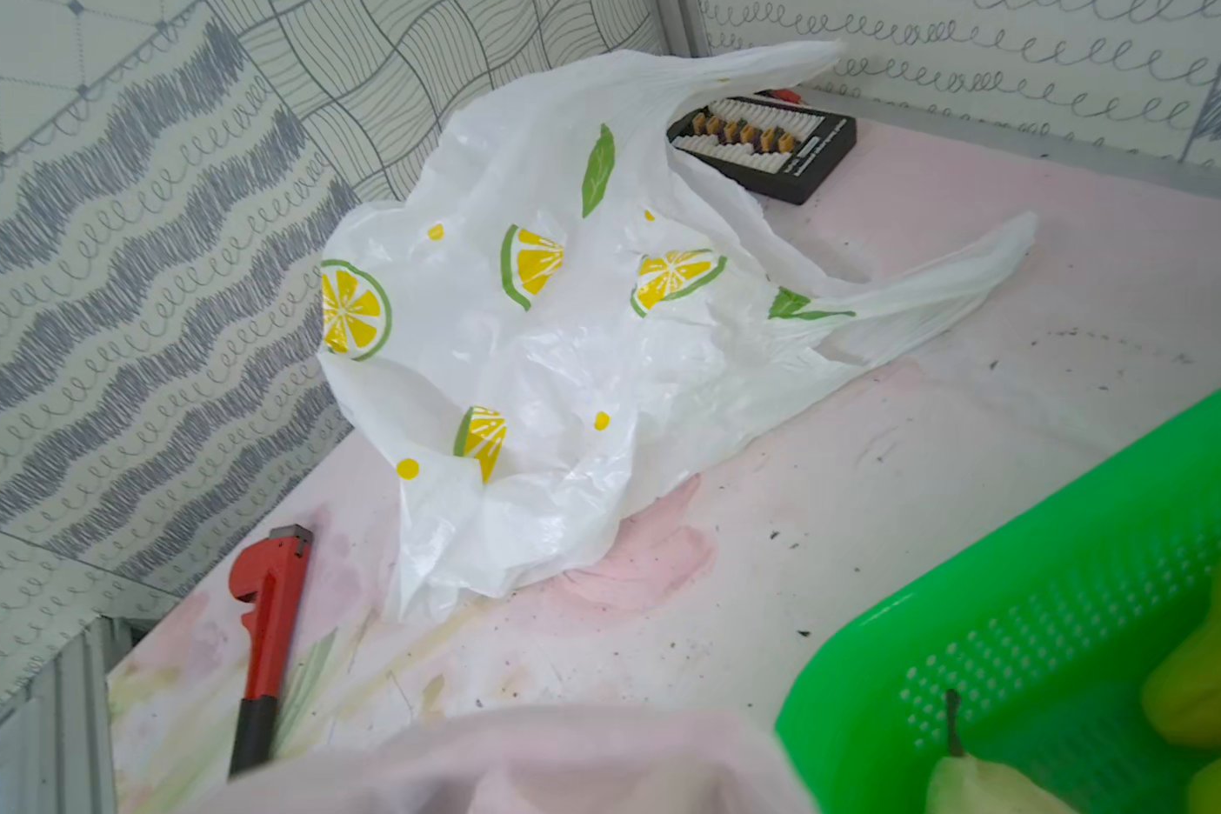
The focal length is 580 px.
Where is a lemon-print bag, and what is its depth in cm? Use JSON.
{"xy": [577, 320], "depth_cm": 37.1}
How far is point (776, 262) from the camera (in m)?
0.349
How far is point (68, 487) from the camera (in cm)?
44.5
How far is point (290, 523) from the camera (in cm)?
47.0
